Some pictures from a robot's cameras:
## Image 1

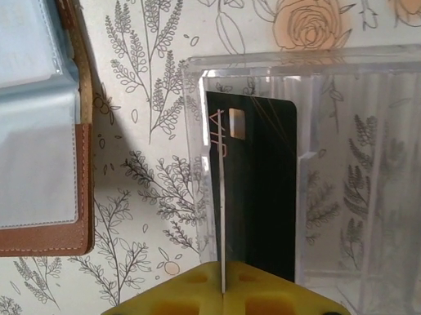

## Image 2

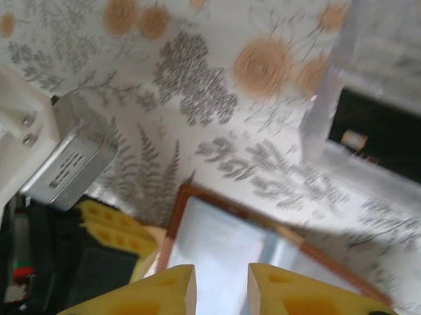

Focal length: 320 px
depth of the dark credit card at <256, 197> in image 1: 11.6 cm.
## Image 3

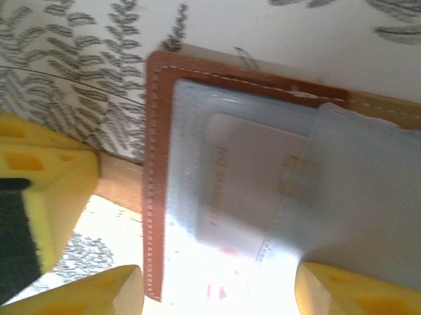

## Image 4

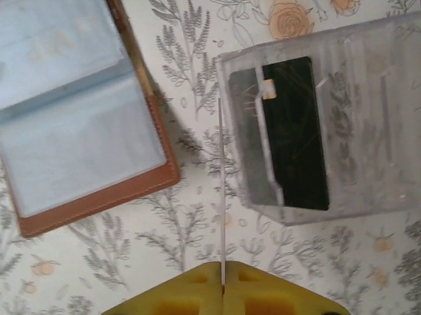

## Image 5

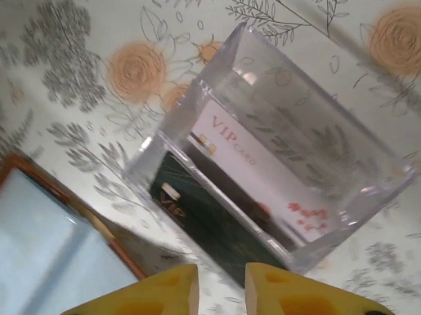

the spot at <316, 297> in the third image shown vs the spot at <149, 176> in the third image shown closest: The spot at <316, 297> in the third image shown.
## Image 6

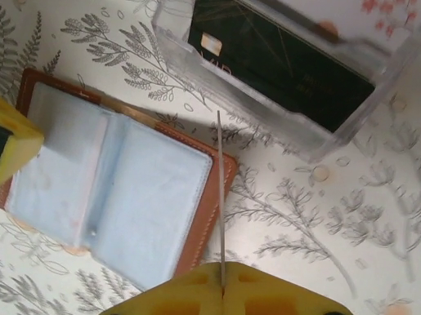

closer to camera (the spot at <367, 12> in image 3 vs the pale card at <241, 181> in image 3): The spot at <367, 12> in image 3.
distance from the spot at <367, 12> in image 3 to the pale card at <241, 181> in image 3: 5.4 cm.
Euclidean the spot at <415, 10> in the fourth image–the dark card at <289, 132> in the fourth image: 12.7 cm.
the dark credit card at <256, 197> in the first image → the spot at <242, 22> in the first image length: 7.1 cm.
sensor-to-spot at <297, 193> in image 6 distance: 18.6 cm.
